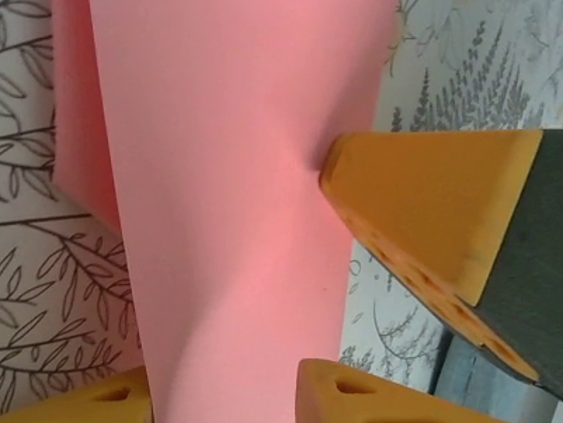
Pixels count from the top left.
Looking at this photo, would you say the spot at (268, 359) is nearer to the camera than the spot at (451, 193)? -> no
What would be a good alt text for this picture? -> Orange gripper parts close to a smooth pink sheet, with leafy plant patterns on either side.
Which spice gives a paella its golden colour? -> Saffron
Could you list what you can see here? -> Smooth pink material, plant-patterned surfaces, orange and dark gripper parts
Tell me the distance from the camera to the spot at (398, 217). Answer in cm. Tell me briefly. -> About 11 cm from the camera.
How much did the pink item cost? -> I can't tell its price from the photo.
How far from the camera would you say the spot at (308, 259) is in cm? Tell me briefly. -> That's 14 cm.
